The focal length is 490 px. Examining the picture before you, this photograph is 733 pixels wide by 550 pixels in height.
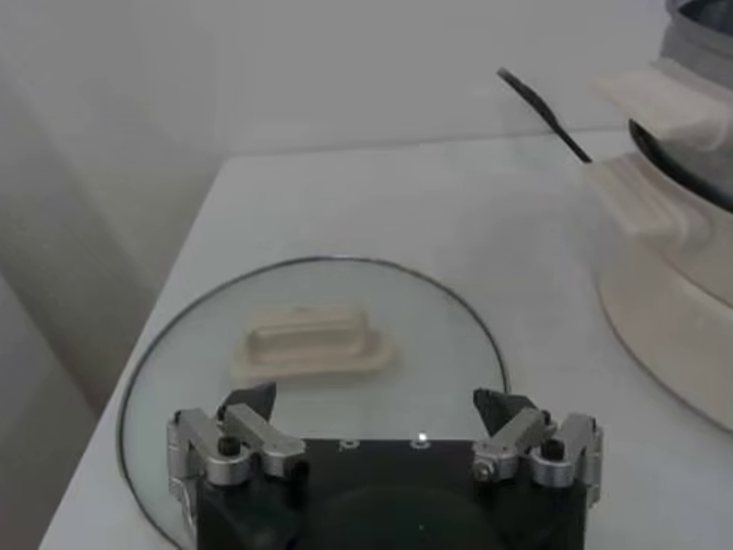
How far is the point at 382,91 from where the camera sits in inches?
24.37

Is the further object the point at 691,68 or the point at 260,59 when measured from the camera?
the point at 260,59

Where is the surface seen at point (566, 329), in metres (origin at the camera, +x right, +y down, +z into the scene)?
(0.160, 0.044, 0.397)

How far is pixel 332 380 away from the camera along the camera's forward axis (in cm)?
36.0

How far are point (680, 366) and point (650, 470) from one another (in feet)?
0.235

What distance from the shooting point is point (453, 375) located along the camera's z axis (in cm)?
36.1

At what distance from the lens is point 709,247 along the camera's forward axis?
28.0 centimetres

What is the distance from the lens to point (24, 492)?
62.1 centimetres

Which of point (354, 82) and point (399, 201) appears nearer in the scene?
point (399, 201)

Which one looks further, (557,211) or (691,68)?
(557,211)

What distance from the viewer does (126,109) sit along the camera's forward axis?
0.616 metres

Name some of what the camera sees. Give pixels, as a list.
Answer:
- glass lid (318, 337)

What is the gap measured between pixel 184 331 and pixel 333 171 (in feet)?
0.974

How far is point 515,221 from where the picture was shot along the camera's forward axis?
0.513 meters

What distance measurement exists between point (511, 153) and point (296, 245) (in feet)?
1.027

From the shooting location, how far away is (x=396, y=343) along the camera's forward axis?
0.387 m

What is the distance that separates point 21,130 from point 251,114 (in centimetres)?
30.4

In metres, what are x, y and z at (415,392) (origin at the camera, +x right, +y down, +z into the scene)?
(0.035, 0.083, 0.351)
